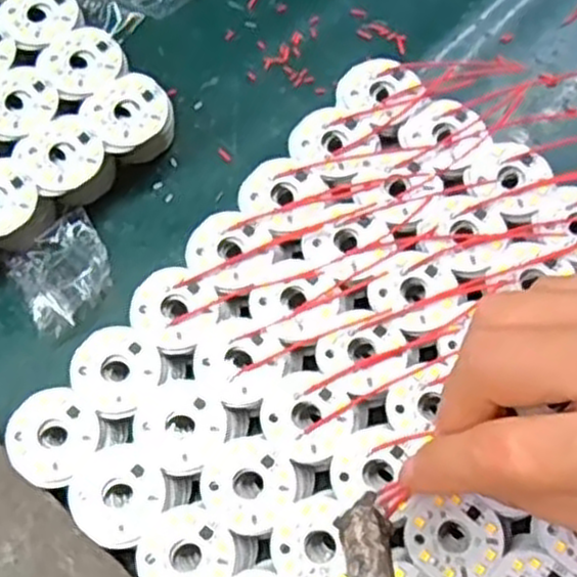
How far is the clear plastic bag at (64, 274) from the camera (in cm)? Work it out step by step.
Edges: (36, 240), (83, 319)
True size: about 3.5 cm
Size in the image = sqrt((83 - 36)^2 + (319 - 240)^2) = 92 px
Focal length: about 780 px
Distance from the camera = focal length * true size / size in the image = 780 * 3.5 / 92 = 29.7 cm
